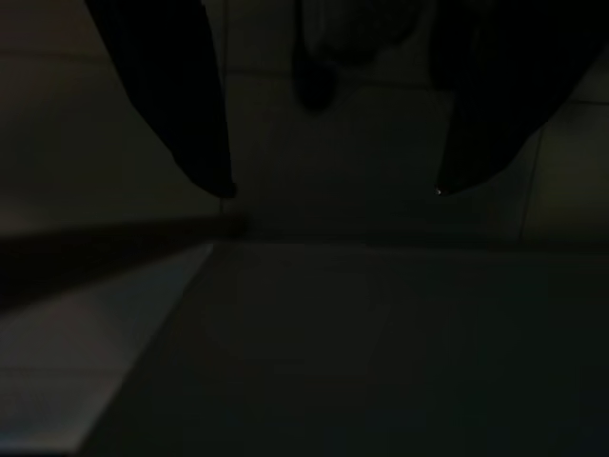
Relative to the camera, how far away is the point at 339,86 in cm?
60.2

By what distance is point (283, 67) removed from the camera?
0.595m

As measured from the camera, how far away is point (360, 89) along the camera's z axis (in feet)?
1.984

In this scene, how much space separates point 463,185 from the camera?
9.9 cm

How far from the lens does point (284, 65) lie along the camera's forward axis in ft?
1.947

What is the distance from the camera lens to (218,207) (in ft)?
2.106
